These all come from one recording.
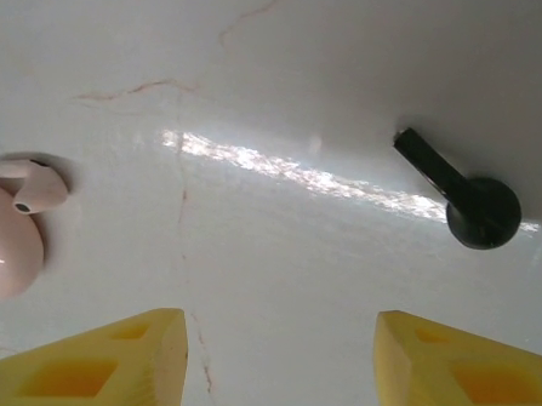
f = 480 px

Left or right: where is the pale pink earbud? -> left
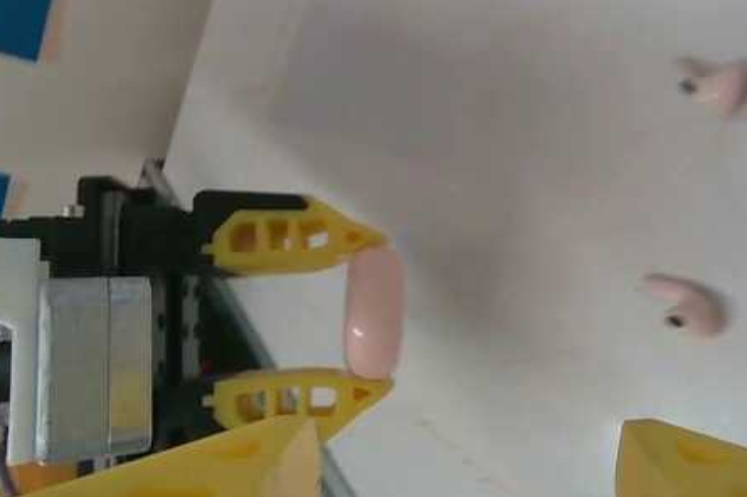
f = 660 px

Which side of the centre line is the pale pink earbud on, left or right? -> right
